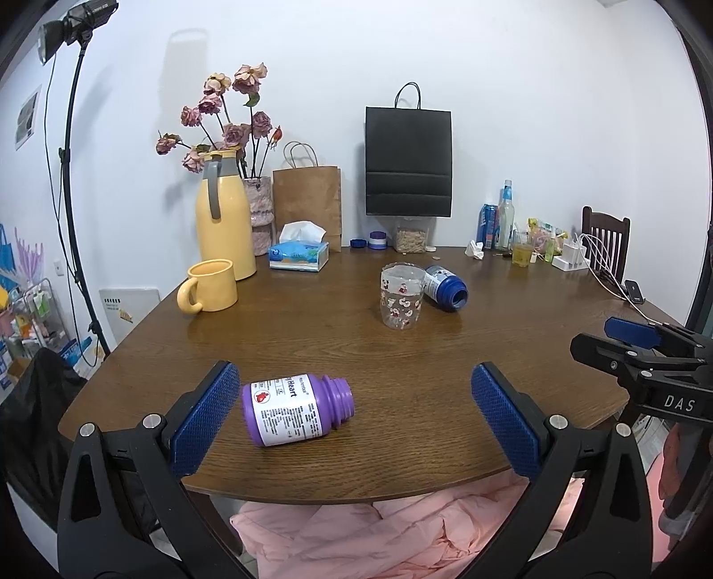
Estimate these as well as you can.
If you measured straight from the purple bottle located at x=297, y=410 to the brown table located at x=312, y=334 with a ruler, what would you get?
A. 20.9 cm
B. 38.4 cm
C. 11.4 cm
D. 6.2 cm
A

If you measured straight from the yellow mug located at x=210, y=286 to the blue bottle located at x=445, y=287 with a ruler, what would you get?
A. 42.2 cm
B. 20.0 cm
A

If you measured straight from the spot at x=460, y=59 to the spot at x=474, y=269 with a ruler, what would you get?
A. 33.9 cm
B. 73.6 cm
B

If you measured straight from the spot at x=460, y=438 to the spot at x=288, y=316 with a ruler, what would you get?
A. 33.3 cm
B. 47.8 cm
A

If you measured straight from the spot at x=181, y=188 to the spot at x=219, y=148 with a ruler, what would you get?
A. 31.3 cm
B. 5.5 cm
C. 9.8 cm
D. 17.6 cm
A

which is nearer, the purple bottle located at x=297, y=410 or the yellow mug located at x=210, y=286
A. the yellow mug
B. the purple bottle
B

